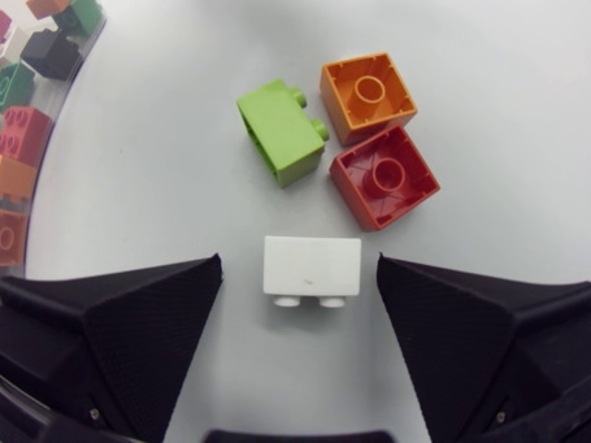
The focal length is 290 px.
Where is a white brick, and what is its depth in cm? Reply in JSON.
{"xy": [311, 268], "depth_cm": 9.2}
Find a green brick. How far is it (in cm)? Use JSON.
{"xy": [281, 131], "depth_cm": 10.0}
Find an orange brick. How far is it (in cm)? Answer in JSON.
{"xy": [369, 95], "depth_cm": 12.2}
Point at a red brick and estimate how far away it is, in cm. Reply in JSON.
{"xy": [385, 174], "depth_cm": 11.5}
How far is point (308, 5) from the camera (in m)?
0.149
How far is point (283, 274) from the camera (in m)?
0.092
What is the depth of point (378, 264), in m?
0.112
